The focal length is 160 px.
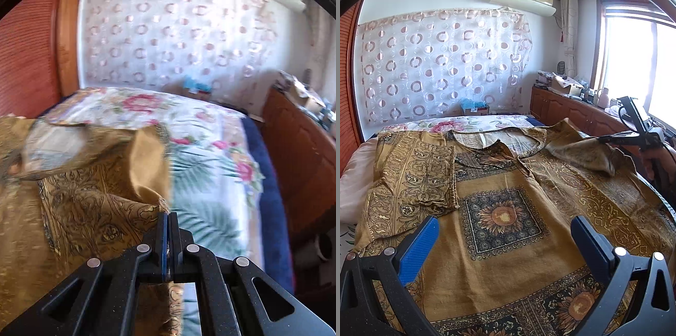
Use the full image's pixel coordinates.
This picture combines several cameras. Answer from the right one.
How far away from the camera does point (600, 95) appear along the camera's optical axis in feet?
4.11

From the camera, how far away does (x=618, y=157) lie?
30.6 cm

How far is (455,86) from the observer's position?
1.56m

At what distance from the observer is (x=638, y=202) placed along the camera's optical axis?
0.21m

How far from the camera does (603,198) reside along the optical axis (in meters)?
0.22

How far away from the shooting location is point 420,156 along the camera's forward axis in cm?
24.9

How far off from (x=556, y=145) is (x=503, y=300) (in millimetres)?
321

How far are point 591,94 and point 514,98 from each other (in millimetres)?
936

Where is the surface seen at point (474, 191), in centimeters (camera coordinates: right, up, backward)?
(-4.7, -3.2, -21.6)

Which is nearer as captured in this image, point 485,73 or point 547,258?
point 547,258

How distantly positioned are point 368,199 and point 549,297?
8.64 inches

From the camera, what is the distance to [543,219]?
0.18m

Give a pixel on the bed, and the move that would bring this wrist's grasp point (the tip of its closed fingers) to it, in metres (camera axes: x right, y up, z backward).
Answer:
[513,119], offset (0.054, 0.453, -1.188)

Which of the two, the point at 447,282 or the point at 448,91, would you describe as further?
the point at 448,91

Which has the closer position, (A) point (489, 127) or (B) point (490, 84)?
(A) point (489, 127)

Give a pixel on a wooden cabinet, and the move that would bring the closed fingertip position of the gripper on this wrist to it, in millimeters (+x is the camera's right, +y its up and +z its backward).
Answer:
[573, 111], offset (648, 595, -1286)

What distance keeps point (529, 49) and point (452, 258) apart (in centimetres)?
213.4

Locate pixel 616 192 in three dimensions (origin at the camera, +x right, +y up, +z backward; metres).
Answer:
(0.198, -0.042, -0.240)

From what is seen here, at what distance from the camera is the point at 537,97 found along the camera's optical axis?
186.9 cm

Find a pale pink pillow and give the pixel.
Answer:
(345, 191)

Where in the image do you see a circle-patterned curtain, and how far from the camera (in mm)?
(444, 65), 1362 mm

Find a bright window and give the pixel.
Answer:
[663, 65]
